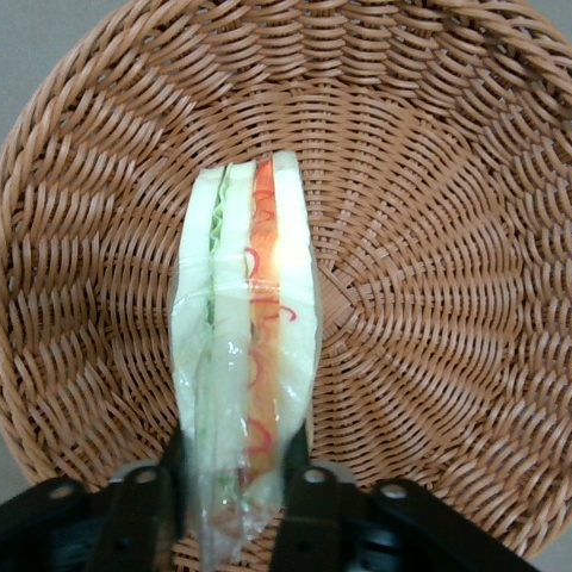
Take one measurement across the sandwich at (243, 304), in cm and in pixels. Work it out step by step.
Actual size ≈ 13.8 cm
Edges: (236, 164), (255, 537)
Size in the image = sqrt((255 - 236)^2 + (537 - 164)^2) = 373 px
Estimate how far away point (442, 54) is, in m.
0.20
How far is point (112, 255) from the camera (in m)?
0.23
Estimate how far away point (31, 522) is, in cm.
9.8
